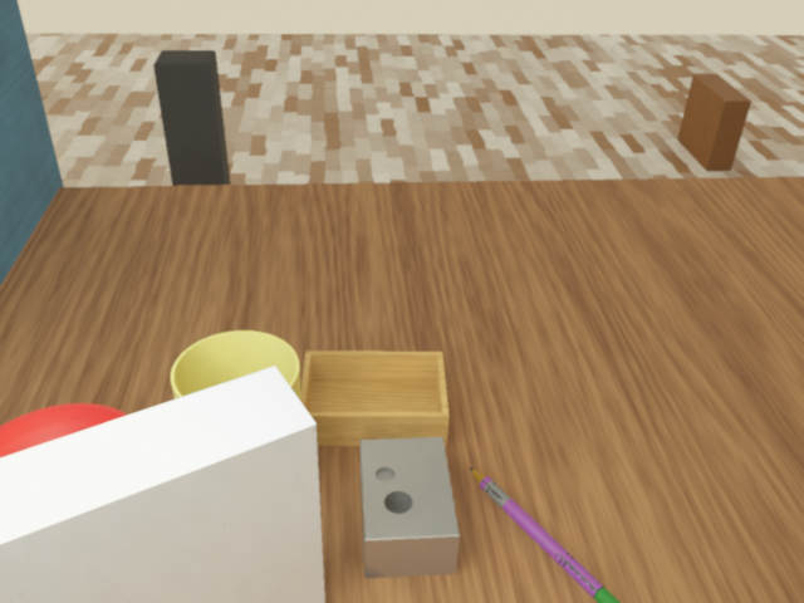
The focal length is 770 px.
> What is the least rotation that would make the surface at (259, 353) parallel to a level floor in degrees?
89°.
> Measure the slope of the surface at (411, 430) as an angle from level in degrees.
90°.
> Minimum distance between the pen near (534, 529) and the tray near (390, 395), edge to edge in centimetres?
2.9 centimetres.
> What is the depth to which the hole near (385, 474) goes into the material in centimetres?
0.4 centimetres.
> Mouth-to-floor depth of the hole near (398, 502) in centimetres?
1.6 centimetres.
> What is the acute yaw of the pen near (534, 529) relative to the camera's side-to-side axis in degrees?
54°.
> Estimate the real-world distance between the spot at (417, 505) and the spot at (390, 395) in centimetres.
14.3 centimetres.
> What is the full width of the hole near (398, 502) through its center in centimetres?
1.8 centimetres.
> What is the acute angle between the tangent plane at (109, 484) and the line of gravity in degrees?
90°.
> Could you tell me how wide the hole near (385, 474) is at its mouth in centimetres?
1.3 centimetres.
